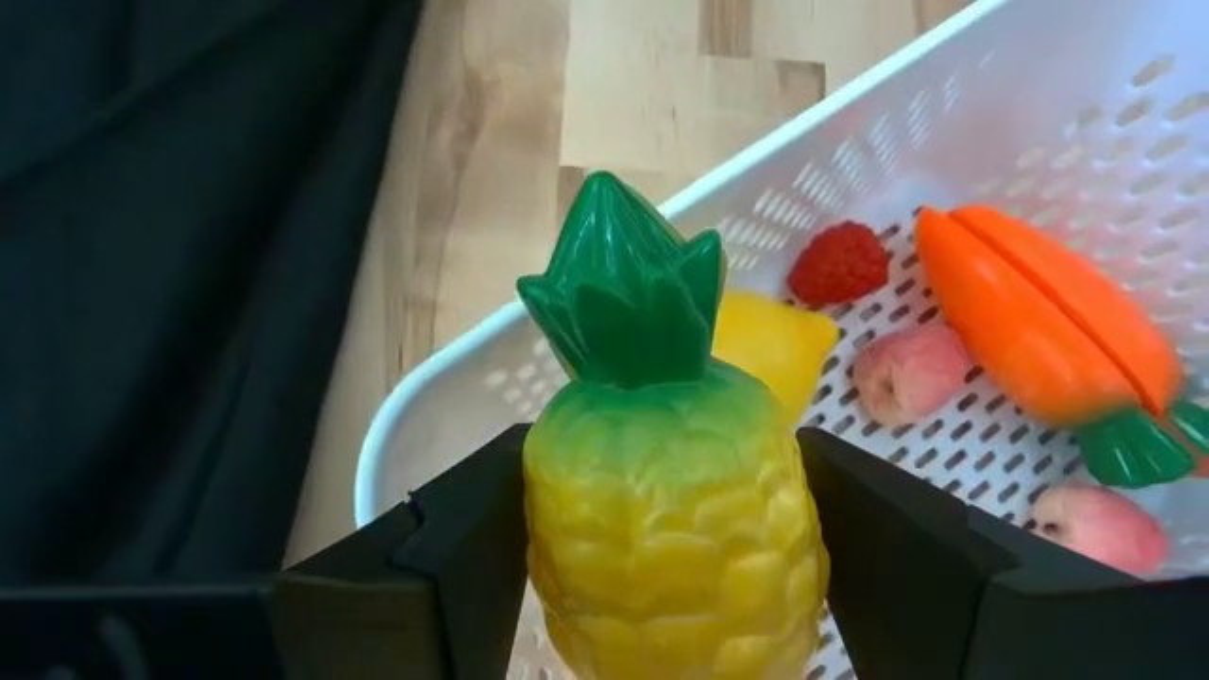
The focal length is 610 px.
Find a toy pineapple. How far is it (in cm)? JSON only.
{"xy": [673, 510], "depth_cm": 8.1}
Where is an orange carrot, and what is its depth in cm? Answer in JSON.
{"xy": [1049, 331], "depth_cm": 17.0}
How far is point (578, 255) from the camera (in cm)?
8.8
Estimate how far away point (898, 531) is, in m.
0.072
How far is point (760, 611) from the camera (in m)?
0.081
